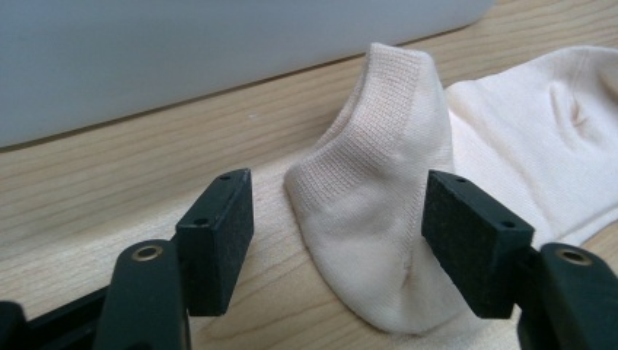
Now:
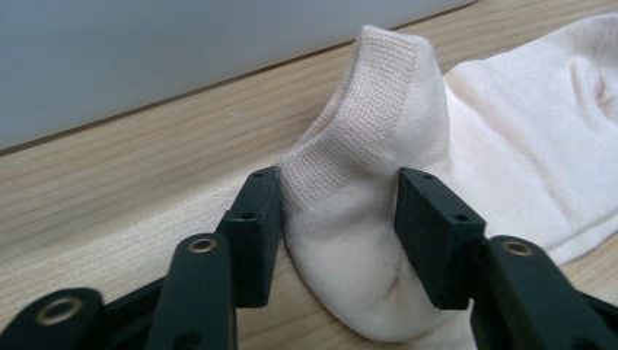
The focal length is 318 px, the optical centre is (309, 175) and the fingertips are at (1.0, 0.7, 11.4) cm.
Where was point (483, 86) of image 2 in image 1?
[476, 104]
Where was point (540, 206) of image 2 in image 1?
[527, 213]
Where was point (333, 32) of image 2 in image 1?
[344, 46]
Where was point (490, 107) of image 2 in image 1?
[483, 123]
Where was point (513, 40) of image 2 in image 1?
[503, 61]
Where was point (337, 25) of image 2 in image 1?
[346, 40]
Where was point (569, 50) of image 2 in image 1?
[548, 75]
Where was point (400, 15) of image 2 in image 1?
[401, 33]
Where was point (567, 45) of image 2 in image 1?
[547, 71]
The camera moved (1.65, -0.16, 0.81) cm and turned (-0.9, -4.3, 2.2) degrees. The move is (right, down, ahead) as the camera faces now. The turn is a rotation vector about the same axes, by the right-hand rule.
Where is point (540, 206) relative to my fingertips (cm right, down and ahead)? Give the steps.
Match in image 1: (527, 213)
Lens distortion: small
Without the rotation = (527, 213) rotated by (0.9, 4.3, -2.2) degrees = (565, 201)
Shift in x = 565 - 540 = 25 px
Pixels from centre = 565 - 309 = 256 px
Depth = (focal length * move right - pixels from centre * move ahead) / shift = (318 * 1.65 - 256 * 0.81) / 25 = (524.7 - 207.36) / 25 = 317.34 / 25 = 12.7 cm
Right of the camera = (x - centre x) * depth / focal length = (540 - 309) * 12.7 / 318 = 9.2 cm
Down from the camera = (y - centre y) * depth / focal length = (206 - 175) * 12.7 / 318 = 1.2 cm
From the fingertips = (right, down, depth) - fingertips = (9.2, 1.2, 12.7) - (1.0, 0.7, 11.4) = (8.2, 0.5, 1.3) cm
Is that point where the fingertips would close? no
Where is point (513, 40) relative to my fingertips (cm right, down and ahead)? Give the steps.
Match in image 1: (503, 61)
Lens distortion: small
Without the rotation = (503, 61) rotated by (0.9, 4.3, -2.2) degrees = (534, 41)
Shift in x = 534 - 513 = 21 px
Pixels from centre = 534 - 309 = 225 px
Depth = (focal length * move right - pixels from centre * move ahead) / shift = (318 * 1.65 - 225 * 0.81) / 21 = (524.7 - 182.25) / 21 = 342.45 / 21 = 16.3 cm
Right of the camera ≈ 10.6 cm
Down from the camera ≈ -7.0 cm
From the fingertips = (right, down, depth) - fingertips = (10.6, -7.0, 16.3) - (1.0, 0.7, 11.4) = (9.6, -7.7, 4.9) cm
Is that point where the fingertips would close? no
